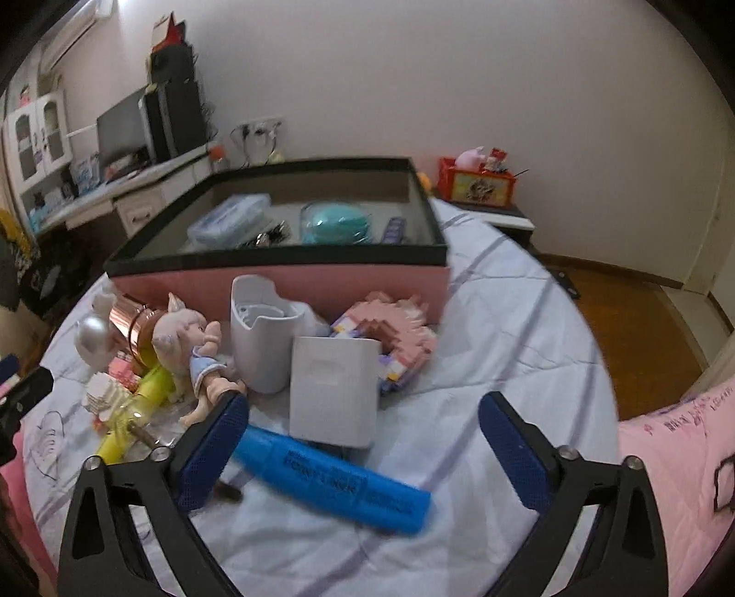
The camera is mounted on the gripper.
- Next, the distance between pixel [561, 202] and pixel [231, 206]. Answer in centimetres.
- Around 168.3 centimetres, point to point.
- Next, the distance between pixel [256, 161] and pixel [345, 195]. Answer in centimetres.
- Around 117.6 centimetres, point to point.
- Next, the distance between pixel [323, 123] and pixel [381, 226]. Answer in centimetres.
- Around 114.9 centimetres, point to point.
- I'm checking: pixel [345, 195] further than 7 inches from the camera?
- Yes.
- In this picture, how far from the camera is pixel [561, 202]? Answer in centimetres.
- That's 122.8 centimetres.
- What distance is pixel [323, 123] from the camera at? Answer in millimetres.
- The depth is 1093 millimetres.
